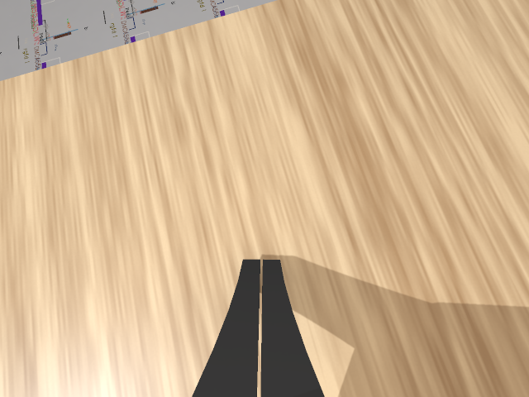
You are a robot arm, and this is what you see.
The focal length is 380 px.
The gap between the jaw tips and the point at [501, 68] is about 13.2 cm.
The gap between the jaw tips and the point at [168, 50] is about 11.5 cm.
Along the tool axis, the point at [430, 86] sits beyond the tool tip by 4.0 cm.
The left/right gap between the gripper fingers and the point at [430, 86] measures 7.1 cm to the right.
In image space, the end effector points at the point at [430, 86] after moving up.
